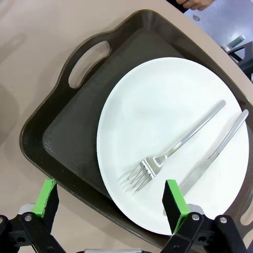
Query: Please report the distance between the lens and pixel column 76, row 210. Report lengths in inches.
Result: about 8.9 inches
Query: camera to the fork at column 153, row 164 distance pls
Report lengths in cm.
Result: about 25.0 centimetres
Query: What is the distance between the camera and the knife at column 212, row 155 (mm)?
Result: about 272 millimetres
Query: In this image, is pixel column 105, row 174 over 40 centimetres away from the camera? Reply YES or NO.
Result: NO
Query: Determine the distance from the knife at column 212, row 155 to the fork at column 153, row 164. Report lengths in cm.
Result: about 9.8 centimetres
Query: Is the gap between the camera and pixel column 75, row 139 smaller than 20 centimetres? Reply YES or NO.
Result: NO
